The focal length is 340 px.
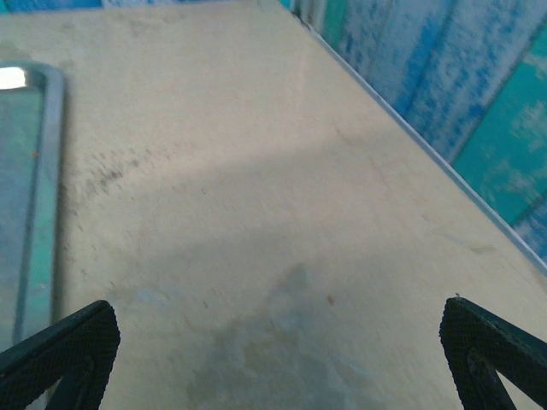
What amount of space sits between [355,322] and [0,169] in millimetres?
250

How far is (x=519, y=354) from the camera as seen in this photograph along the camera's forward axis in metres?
0.07

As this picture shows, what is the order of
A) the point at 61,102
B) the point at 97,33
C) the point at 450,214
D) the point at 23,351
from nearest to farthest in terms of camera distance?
the point at 23,351 → the point at 450,214 → the point at 61,102 → the point at 97,33

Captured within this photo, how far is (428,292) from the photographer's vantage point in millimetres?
199

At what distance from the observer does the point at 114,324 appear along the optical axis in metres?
0.10

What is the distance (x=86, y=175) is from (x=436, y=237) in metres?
0.24

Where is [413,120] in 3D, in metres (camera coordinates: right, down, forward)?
(0.154, -0.092, 0.367)

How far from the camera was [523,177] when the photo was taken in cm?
27.0

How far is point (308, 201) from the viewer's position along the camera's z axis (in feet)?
0.77

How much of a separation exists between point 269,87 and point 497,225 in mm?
223

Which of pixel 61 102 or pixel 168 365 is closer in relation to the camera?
pixel 168 365

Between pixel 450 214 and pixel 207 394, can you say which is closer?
pixel 207 394

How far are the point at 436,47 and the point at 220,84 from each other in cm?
20.9

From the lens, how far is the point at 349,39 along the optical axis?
43.8 centimetres

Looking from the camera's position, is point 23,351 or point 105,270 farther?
point 105,270

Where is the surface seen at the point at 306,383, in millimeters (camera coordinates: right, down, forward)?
(16, 88, 162)

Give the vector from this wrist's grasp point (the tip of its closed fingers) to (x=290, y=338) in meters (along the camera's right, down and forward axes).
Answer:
(0.007, 0.038, 0.079)

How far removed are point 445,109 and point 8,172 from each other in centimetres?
36.8

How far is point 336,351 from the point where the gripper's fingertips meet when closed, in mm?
94

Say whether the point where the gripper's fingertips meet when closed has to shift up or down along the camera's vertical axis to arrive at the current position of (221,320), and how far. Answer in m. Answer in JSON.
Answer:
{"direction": "down", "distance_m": 0.030}

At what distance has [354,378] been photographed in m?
0.17

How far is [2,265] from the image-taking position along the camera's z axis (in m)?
0.18

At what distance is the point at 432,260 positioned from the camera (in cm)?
21.3

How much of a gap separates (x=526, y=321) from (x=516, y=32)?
0.21 m

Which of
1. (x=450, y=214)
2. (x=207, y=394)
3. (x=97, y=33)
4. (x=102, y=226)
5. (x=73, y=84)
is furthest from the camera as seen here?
(x=97, y=33)

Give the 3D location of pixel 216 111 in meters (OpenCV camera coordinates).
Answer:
(-0.049, -0.079, 0.288)

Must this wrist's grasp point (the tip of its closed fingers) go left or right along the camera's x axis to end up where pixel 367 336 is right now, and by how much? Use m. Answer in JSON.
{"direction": "right", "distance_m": 0.049}
